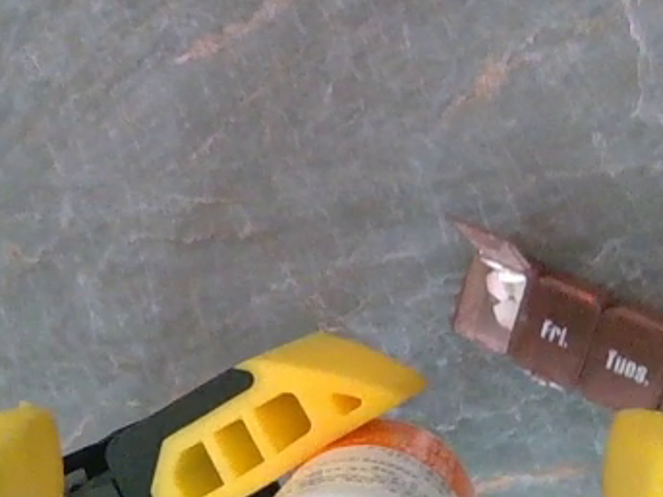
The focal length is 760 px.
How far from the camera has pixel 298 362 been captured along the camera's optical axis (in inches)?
6.87

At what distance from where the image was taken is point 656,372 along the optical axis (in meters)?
0.276

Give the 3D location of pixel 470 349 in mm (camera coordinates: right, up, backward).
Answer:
(62, -44, -344)

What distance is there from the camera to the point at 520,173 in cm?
31.4

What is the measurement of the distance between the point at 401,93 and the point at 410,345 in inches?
4.62

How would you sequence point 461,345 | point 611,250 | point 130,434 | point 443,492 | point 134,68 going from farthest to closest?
point 134,68
point 461,345
point 611,250
point 130,434
point 443,492

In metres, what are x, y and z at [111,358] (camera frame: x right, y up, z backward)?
(-0.142, -0.070, -0.495)

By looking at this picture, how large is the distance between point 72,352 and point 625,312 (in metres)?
0.371

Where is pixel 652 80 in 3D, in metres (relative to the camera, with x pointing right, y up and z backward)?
(0.120, 0.063, -0.277)

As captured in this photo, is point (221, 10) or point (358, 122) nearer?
point (358, 122)

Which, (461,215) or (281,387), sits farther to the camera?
(461,215)

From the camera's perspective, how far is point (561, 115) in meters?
0.299

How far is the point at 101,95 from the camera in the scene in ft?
1.496

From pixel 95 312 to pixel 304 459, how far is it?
0.357 metres

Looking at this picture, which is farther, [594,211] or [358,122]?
[358,122]

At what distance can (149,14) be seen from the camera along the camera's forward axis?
421mm

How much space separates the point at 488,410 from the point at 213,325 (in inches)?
6.52

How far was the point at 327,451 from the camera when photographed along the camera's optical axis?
0.544ft

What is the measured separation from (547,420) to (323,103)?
0.175 metres

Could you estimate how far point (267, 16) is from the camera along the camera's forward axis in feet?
1.223

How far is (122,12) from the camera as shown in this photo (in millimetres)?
433

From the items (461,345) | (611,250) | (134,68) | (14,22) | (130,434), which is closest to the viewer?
(130,434)

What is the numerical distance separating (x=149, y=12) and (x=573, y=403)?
301 mm
